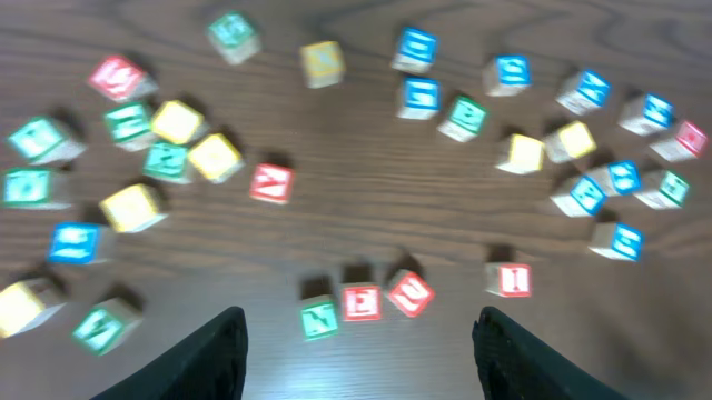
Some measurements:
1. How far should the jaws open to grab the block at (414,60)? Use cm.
Just about 3.8 cm.
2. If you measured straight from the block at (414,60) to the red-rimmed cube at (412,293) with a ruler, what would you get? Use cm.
Approximately 22.1 cm.
